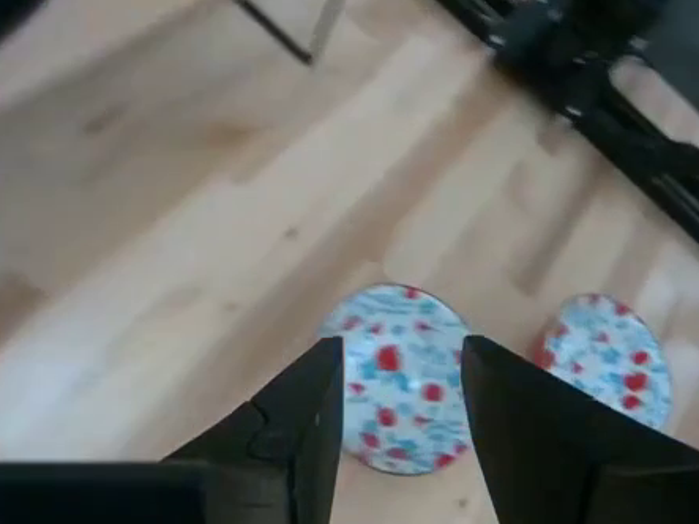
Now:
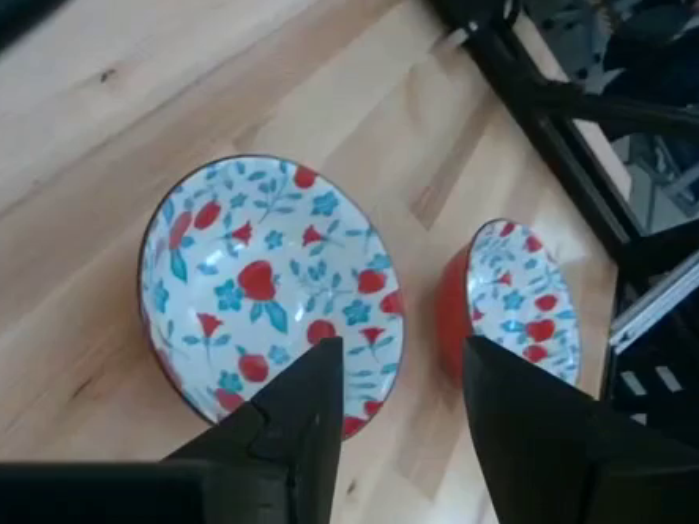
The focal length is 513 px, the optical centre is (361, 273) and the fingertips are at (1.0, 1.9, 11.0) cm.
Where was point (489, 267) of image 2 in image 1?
[585, 329]
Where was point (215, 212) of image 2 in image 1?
[356, 319]
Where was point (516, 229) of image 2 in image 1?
[602, 300]
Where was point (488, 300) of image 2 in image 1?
[587, 356]
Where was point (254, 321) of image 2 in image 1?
[386, 385]
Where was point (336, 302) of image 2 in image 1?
[441, 371]
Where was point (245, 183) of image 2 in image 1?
[373, 301]
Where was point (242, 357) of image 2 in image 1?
[379, 410]
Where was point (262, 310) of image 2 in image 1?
[391, 377]
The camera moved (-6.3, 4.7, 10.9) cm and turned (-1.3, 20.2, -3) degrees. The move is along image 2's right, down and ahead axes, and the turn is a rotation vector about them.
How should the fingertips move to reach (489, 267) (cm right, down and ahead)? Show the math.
Match in image 1: (585, 329)
Lens distortion: small
Without the rotation = (585, 329) rotated by (1.3, -20.2, 3) degrees = (389, 319)
Disparity in x = 389 − 489 = -100 px
Pixels from centre = 389 − 361 = 28 px
Depth = (focal length × move right − pixels from centre × move ahead) / disparity = (513 × (-6.3) − 28 × 10.9) / (-100) = (-3231.9 − 305.2) / (-100) = -3537.1 / (-100) = 35.4 cm
Right of the camera = (x − centre x) × depth / focal length = (489 − 361) × 35.4 / 513 = 8.8 cm
Down from the camera = (y − centre y) × depth / focal length = (267 − 273) × 35.4 / 513 = -0.4 cm
Offset = (right, down, depth) − fingertips = (8.8, -0.4, 35.4) − (1.0, 1.9, 11.0) = (7.8, -2.3, 24.4) cm
Would closing now pinch that exact spot? no
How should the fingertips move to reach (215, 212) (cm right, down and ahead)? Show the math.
Match in image 1: (356, 319)
Lens distortion: small
Without the rotation = (356, 319) rotated by (1.3, -20.2, 3) degrees = (164, 305)
Disparity in y = 305 − 212 = 93 px
Pixels from centre = 305 − 273 = 32 px
Depth = (focal length × move down − pixels from centre × move ahead) / disparity = (513 × 4.7 − 32 × 10.9) / 93 = (2411.1 − 348.8) / 93 = 2062.3 / 93 = 22.2 cm
Right of the camera = (x − centre x) × depth / focal length = (215 − 361) × 22.2 / 513 = -6.3 cm
Down from the camera = (y − centre y) × depth / focal length = (212 − 273) × 22.2 / 513 = -2.6 cm
Offset = (right, down, depth) − fingertips = (-6.3, -2.6, 22.2) − (1.0, 1.9, 11.0) = (-7.3, -4.5, 11.2) cm
Would closing now pinch that exact spot? no
